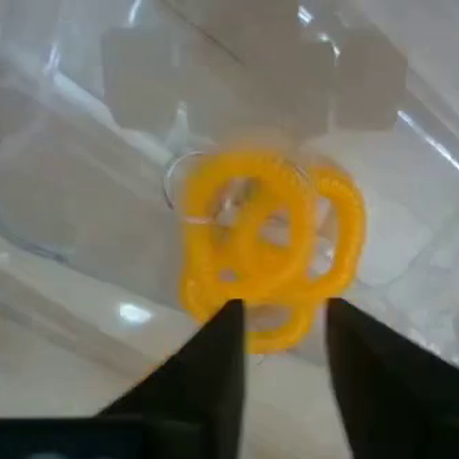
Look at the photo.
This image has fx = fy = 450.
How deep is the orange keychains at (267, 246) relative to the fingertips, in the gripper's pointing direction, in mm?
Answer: Still 63 mm.
